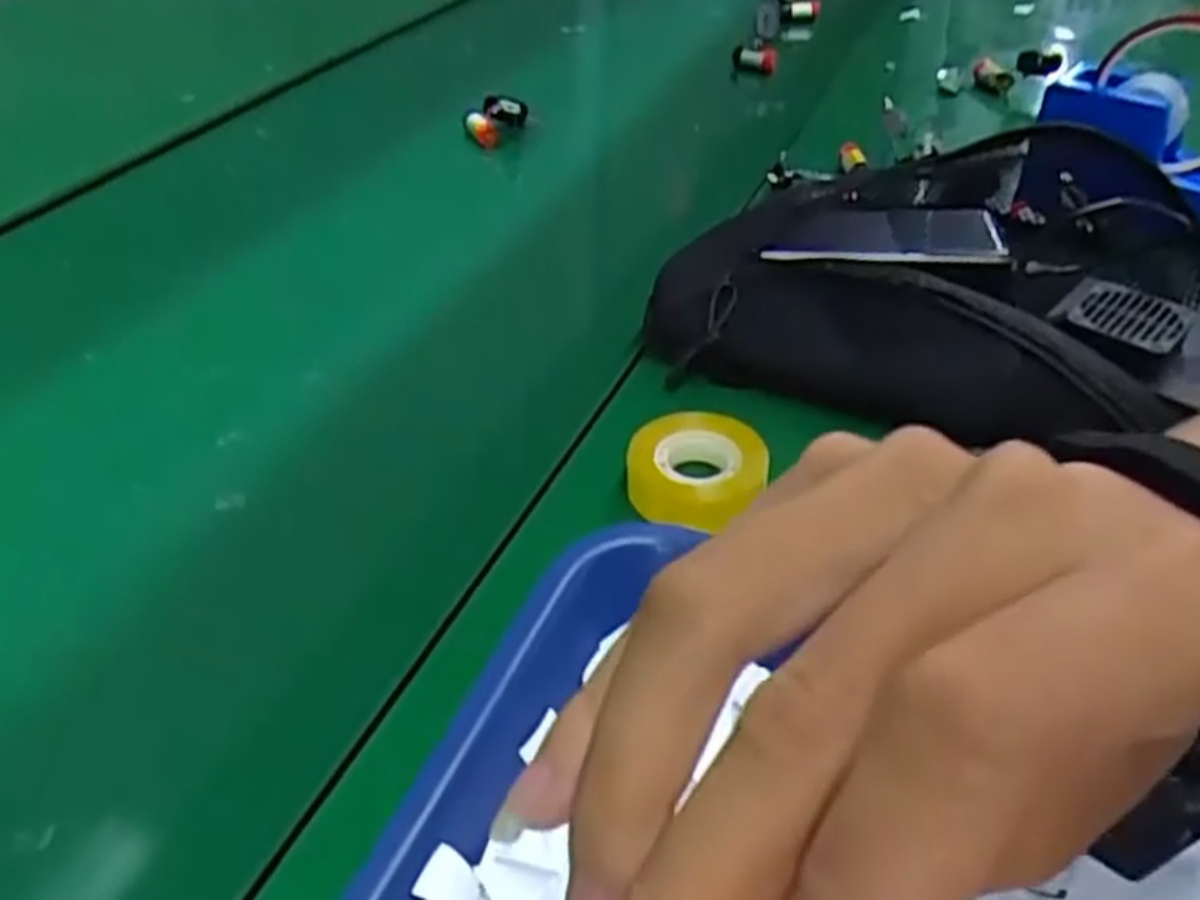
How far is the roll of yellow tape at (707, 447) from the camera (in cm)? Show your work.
Opposite edges: (625, 472), (769, 472)
Actual size: about 6.1 cm
Size in pixels = 769 - 625 = 144 px
Focal length: about 970 px
Distance = focal length * actual size / size in pixels = 970 * 6.1 / 144 = 41.1 cm
